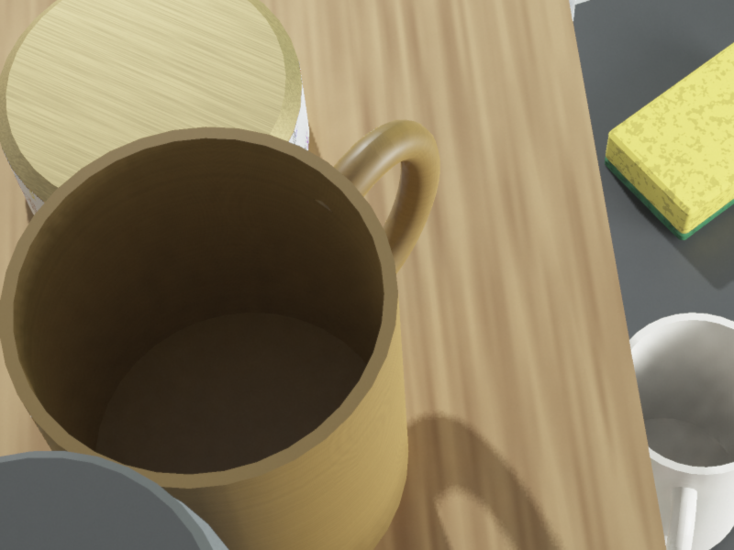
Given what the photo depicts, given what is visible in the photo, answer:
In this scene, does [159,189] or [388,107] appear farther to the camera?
[388,107]

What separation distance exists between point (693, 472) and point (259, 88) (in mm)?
274

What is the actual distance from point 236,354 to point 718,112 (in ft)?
1.39

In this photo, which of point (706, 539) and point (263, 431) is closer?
point (263, 431)

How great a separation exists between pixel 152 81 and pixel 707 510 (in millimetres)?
334

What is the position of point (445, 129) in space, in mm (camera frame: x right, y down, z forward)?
(23, -42, 485)

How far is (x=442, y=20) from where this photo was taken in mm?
502

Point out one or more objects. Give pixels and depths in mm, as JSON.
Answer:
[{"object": "mug", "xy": [228, 326], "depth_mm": 455}]

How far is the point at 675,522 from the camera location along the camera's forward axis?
64.7 cm

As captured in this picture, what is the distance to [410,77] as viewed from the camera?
0.49 meters

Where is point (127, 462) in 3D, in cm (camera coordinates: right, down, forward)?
(-6.3, 5.0, 43.9)

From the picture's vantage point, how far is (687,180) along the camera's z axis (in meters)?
0.79

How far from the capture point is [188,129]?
375mm

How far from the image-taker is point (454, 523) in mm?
432

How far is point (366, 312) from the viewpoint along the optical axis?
41.3 centimetres

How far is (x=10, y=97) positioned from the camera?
0.46 meters

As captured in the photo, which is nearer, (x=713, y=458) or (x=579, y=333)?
(x=579, y=333)

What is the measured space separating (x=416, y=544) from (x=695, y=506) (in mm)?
251
